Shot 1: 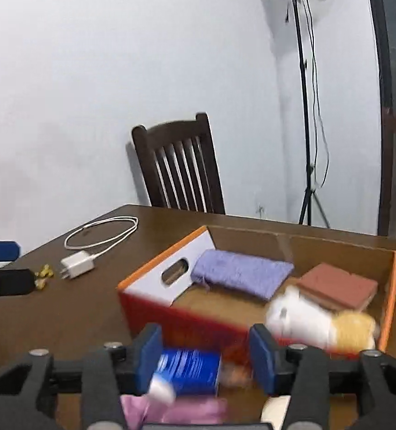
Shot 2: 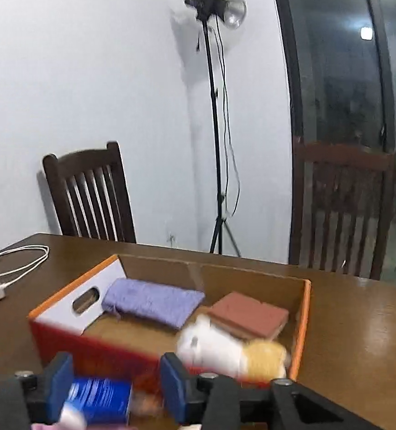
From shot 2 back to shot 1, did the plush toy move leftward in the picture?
No.
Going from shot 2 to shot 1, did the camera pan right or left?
Left.
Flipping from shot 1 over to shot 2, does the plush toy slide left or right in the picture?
Left.
